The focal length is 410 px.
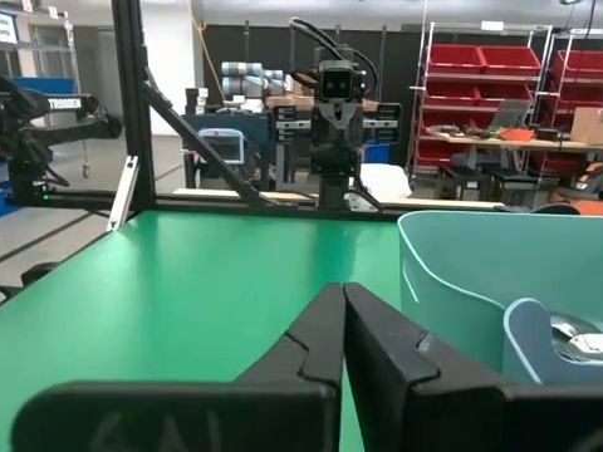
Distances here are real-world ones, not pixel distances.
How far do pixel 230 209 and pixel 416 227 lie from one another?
44.1 cm

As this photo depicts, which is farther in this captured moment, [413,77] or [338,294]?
[413,77]

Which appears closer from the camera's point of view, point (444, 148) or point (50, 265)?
point (50, 265)

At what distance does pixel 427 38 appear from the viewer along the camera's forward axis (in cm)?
408.5

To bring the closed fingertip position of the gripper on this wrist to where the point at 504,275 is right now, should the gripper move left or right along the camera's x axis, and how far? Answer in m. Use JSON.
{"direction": "right", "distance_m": 0.201}

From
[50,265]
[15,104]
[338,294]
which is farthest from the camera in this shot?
[15,104]

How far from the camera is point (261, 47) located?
4474mm

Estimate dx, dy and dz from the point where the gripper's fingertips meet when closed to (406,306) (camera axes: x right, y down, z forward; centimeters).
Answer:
(8.0, 5.1, 24.2)

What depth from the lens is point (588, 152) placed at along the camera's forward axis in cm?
295.4

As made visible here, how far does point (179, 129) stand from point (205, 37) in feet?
14.60

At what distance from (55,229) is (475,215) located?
341.1 centimetres

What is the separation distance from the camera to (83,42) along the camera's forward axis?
168.92 inches

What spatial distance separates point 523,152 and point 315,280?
326.5 cm

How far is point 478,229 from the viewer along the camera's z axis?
1.344 feet

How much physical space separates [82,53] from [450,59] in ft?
12.44

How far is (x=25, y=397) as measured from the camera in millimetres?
308

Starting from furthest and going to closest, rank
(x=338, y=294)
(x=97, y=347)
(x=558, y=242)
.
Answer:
1. (x=558, y=242)
2. (x=97, y=347)
3. (x=338, y=294)

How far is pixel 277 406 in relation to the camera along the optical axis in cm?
3.5

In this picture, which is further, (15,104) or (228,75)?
(228,75)

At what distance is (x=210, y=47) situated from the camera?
4605mm

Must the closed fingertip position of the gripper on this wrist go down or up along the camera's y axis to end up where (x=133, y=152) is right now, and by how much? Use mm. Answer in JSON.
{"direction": "up", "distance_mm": 152}

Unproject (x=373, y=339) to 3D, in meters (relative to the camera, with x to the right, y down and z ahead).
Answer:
(0.013, 0.021, 0.074)

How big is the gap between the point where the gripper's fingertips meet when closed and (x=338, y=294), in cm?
1.4

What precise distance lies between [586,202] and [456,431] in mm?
3175

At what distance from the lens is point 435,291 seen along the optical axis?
0.27 meters

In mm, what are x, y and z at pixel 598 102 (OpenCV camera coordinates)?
(2867, -1195, 3899)

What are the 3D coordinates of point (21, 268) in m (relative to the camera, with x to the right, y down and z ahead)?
(-1.722, 0.260, 2.482)
